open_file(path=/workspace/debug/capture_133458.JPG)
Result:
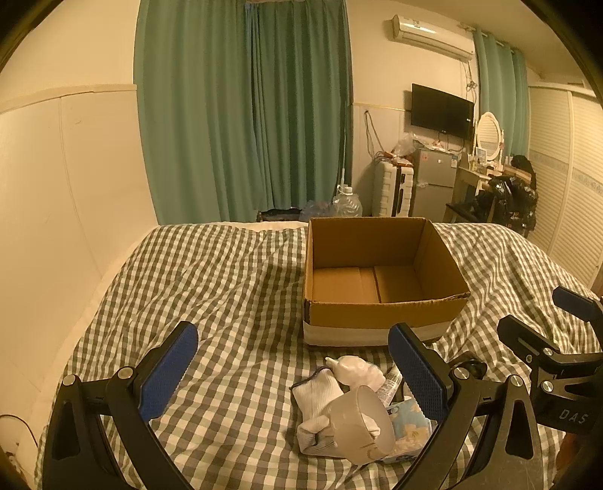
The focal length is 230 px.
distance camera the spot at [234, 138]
134.2 cm.

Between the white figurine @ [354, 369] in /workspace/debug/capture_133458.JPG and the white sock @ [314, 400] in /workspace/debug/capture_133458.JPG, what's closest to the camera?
The white sock.

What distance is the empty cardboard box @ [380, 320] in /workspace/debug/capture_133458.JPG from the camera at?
22.7 cm.

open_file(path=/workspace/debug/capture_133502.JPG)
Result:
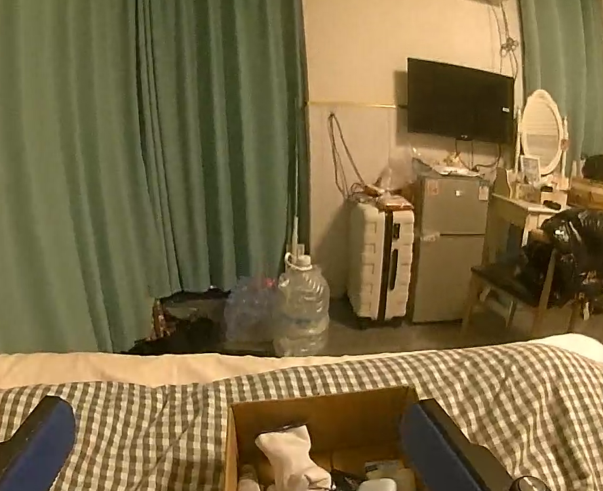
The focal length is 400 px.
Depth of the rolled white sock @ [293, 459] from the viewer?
33.5 cm.

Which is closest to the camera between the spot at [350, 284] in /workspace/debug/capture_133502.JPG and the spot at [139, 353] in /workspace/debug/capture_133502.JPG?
The spot at [139, 353] in /workspace/debug/capture_133502.JPG.

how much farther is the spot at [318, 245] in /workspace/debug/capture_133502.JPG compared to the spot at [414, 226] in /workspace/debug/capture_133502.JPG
35.3 cm.

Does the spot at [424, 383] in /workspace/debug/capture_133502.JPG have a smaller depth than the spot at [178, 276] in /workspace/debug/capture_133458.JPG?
No.

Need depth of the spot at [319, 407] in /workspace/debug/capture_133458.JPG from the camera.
18.9 cm.

